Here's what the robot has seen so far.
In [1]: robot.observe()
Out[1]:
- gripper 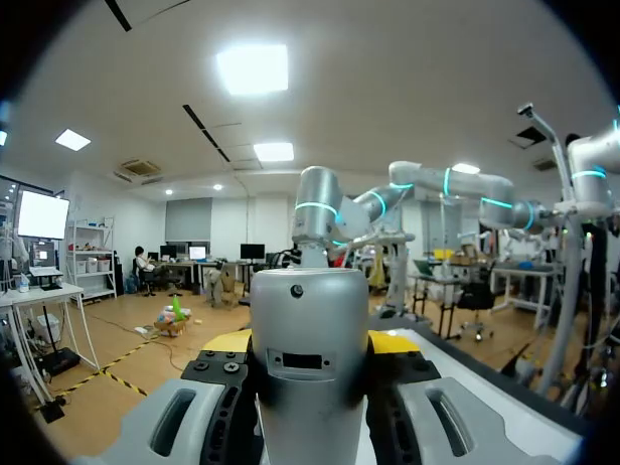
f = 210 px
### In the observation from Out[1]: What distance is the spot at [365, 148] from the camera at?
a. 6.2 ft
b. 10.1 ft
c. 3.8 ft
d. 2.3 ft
b

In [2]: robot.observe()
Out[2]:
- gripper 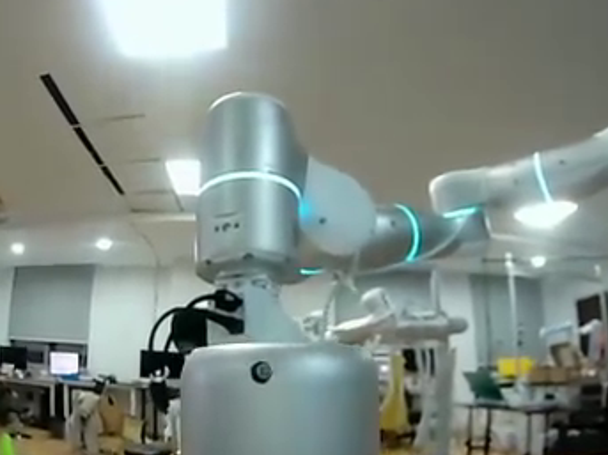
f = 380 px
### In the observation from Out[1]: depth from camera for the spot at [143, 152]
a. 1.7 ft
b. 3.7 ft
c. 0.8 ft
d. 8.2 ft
d

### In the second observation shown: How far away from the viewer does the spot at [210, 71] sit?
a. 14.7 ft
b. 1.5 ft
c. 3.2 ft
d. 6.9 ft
d

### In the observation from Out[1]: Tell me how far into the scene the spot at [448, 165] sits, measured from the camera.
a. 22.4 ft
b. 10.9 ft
b

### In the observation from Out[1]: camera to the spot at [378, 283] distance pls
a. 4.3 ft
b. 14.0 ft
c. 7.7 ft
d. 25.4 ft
b

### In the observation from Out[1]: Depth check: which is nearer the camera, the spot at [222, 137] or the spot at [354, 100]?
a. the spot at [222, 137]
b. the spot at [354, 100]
b

